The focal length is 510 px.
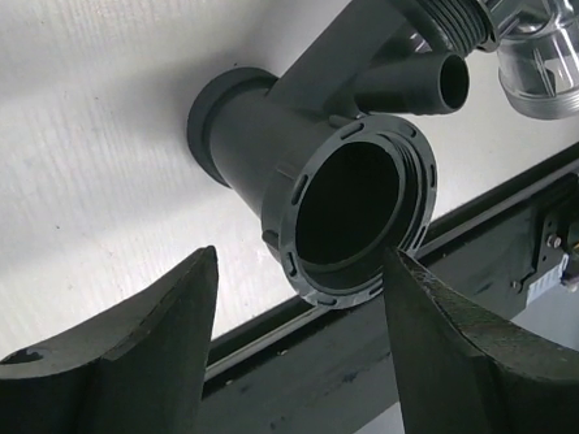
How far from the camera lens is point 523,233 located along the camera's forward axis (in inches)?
17.78

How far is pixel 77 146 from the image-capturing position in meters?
0.215

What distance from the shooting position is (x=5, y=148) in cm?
20.1

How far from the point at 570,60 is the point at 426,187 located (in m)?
0.100

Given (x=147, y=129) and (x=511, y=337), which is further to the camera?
(x=147, y=129)

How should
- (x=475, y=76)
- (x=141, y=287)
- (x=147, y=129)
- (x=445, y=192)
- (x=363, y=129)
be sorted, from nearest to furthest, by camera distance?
(x=363, y=129) < (x=147, y=129) < (x=141, y=287) < (x=475, y=76) < (x=445, y=192)

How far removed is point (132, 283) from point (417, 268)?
6.91 inches

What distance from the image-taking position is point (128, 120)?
0.221 metres

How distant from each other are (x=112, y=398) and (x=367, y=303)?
1.019 ft

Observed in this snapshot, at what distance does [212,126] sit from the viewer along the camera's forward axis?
0.225m

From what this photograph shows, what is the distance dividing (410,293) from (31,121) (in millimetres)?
165

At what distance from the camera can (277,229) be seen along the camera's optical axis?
158 mm

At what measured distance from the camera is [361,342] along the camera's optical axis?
0.380 metres

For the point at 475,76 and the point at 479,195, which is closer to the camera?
the point at 475,76

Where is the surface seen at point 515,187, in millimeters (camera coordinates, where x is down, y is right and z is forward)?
(-24, 189, 424)

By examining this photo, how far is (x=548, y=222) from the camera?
0.459 meters

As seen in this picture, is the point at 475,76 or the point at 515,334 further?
the point at 475,76

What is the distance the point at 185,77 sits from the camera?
22.6cm

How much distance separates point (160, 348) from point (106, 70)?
150mm

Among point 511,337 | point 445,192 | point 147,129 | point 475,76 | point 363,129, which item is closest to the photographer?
point 511,337

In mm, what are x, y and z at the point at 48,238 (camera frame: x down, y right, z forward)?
(9, -105, 227)

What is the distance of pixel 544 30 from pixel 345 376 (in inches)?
10.72

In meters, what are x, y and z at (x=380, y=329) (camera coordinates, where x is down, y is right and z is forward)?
(0.084, 0.068, 0.388)
